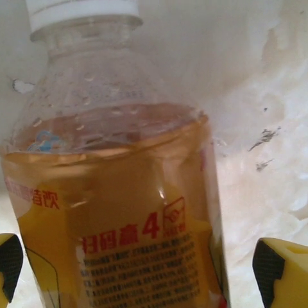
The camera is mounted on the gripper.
- The bottle at (120, 211) is the target. How far do I shift sideways and vertically to align (inches)?
- Shift 0.2 in to the left and 1.4 in up.
